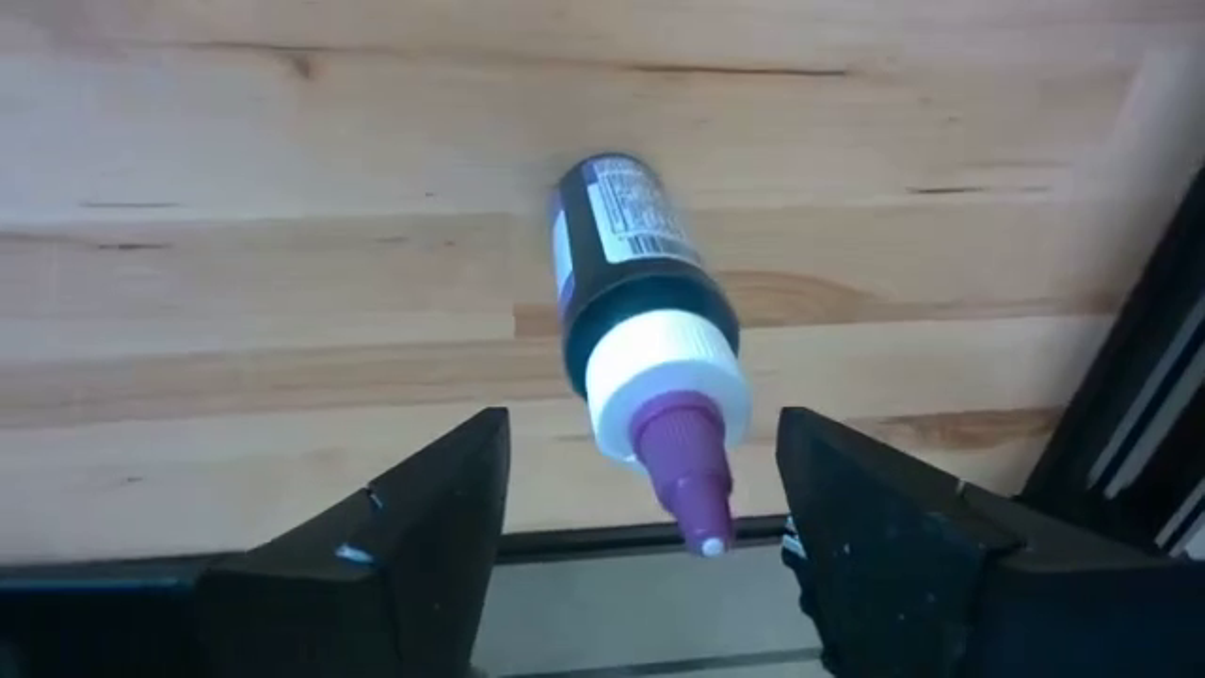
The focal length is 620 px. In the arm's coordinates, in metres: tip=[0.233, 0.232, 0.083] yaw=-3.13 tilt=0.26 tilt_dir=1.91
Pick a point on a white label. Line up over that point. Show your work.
White label: pixel (642, 234)
Spot straight below the gripper: (610, 228)
Error right in the picture ≈ 0.000 m
Error up in the picture ≈ 0.025 m
Picture right, in the arm's axes = (cos(yaw), sin(yaw)) = (cos(-3.13), sin(-3.13)) = (-1.000, -0.012)
Picture up, in the arm's axes = (-sin(yaw), cos(yaw)) = (0.012, -1.000)
Move = error right * picture right + error up * picture up = 0.000 * (-1.000, -0.012) + 0.025 * (0.012, -1.000) = (0.000, -0.025) m
Target = tip + move = (0.233, 0.232) + (0.000, -0.025) = (0.233, 0.207) m
Distance to move = sqrt(0.000^2 + (-0.025)^2) = 0.025 m
Lined up to begin with (within 0.02 m)? 0.025 >= 0.02, so no
